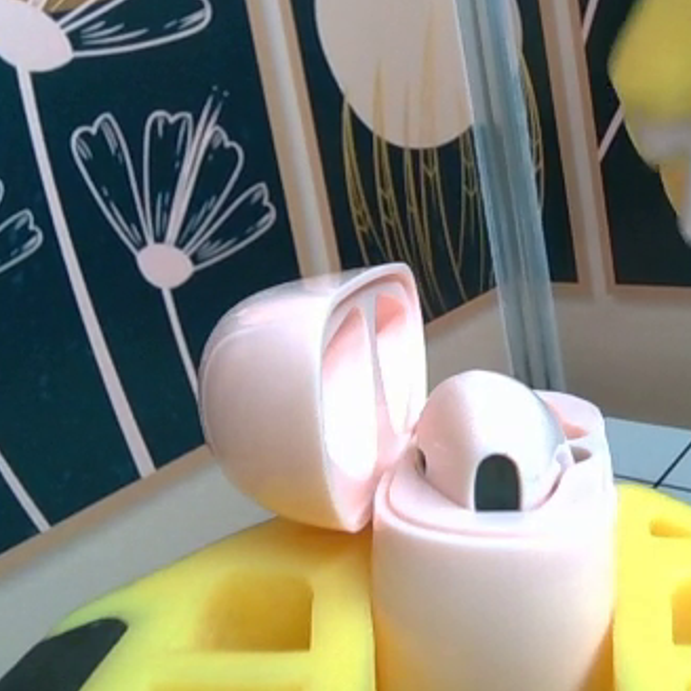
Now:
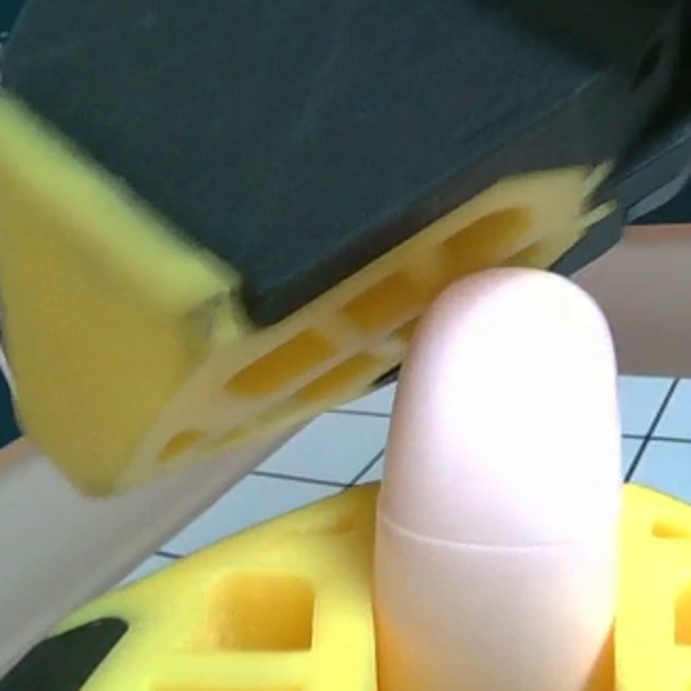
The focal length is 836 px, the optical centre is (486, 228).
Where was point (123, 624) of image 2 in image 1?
on the gripper
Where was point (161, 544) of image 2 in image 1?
hidden
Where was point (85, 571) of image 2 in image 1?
hidden
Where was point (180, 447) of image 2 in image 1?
moved
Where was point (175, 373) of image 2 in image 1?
moved
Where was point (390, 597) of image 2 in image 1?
moved
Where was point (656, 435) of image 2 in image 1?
out of view
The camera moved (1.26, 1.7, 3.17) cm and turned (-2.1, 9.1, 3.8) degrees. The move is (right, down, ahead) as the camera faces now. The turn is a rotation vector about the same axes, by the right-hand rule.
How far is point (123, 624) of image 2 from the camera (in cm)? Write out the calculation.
Match in image 1: it moves with the camera, so can't triangulate
Depth ≈ 6.4 cm
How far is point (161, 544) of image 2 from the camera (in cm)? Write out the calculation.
Match in image 1: hidden, so can't triangulate
Depth ≈ 59.4 cm
